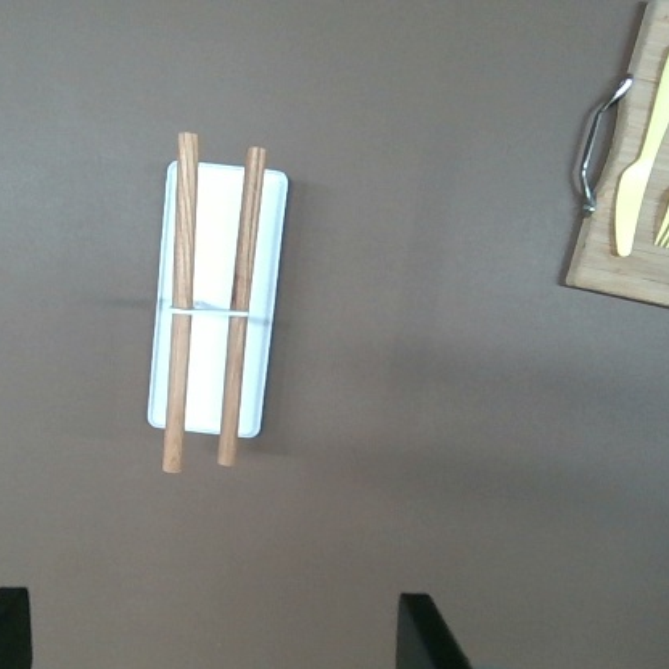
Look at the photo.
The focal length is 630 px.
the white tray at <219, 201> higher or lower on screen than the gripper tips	higher
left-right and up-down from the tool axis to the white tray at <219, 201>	left by 1 in; up by 8 in
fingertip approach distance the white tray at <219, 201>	15 in
